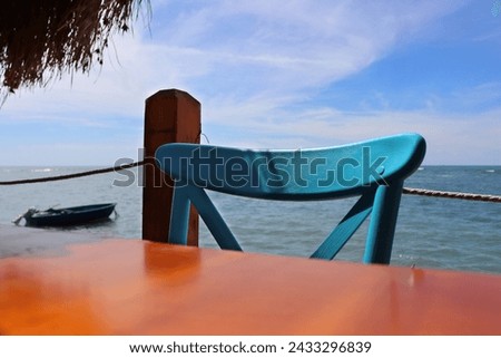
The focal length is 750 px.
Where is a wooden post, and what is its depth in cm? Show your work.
Pixel: (157, 133)
Opposite edges: (158, 240), (173, 89)
Size in the image = √((173 − 158)² + (240 − 89)²) = 152 px
Physical size ≈ 35.9 cm
Distance = focal length × physical size / size in the image = 750 × 35.9 / 152 = 177.1 cm
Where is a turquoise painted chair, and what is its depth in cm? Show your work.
Pixel: (297, 183)
Opposite edges: (175, 183), (402, 185)
Size in the image = √((402 − 175)² + (185 − 183)²) = 227 px
Physical size ≈ 37.1 cm
Distance = focal length × physical size / size in the image = 750 × 37.1 / 227 = 122.6 cm
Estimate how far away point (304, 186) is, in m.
1.228
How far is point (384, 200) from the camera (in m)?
1.162
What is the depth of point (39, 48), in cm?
140.5
